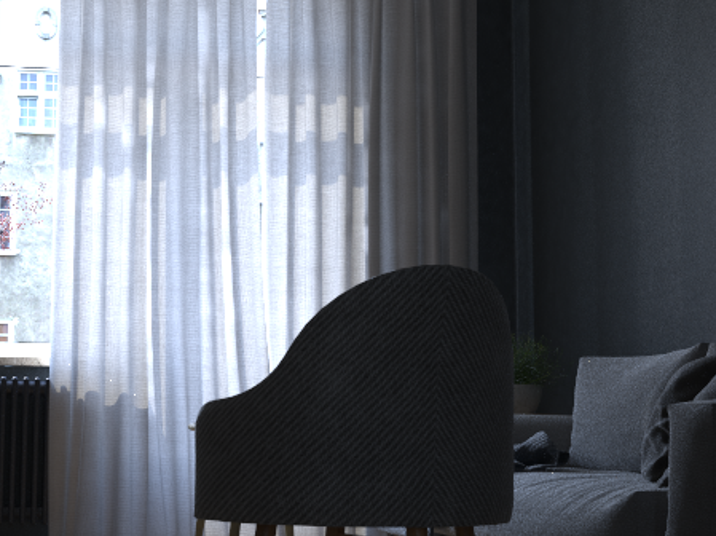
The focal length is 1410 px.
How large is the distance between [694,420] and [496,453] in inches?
19.3

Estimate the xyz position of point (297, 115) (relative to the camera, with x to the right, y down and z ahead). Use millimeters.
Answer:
(-260, -650, 6054)

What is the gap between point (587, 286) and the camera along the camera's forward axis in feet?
18.7

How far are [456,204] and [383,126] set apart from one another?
0.46 metres

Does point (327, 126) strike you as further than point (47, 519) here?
Yes

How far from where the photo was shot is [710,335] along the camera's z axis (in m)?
4.72

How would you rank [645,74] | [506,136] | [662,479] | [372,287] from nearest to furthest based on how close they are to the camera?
[372,287] < [662,479] < [645,74] < [506,136]

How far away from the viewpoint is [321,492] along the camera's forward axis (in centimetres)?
246

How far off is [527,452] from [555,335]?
5.69 feet

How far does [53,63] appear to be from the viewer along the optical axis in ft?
20.4

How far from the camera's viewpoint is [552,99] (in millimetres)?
6094

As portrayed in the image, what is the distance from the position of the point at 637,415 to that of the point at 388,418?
199cm

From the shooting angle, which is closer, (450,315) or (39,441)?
(450,315)

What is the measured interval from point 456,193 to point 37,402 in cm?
200

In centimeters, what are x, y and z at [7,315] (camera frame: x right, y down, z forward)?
(-154, 21, 608)

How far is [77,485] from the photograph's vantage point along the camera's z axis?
5.65 metres

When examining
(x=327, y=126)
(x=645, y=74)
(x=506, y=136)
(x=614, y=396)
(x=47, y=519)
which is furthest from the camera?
(x=506, y=136)

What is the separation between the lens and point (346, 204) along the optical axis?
240 inches

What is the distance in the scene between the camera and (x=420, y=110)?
623cm

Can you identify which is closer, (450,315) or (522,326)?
(450,315)

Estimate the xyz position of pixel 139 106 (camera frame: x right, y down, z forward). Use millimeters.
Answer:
(-917, -682, 5894)

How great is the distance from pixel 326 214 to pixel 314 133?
36 cm

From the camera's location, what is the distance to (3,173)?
6148mm
